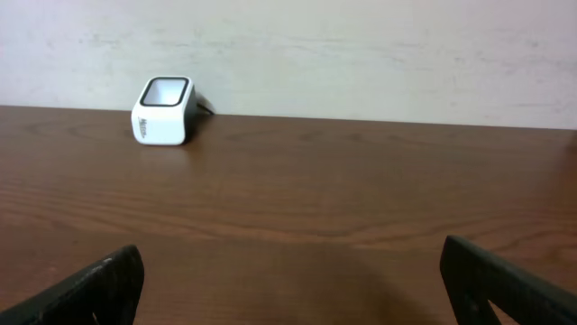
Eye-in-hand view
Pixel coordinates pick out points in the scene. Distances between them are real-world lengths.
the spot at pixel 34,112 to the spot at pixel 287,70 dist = 54.2 cm
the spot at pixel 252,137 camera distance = 53.0 cm
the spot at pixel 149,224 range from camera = 33.9 cm
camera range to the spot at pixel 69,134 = 53.1 cm
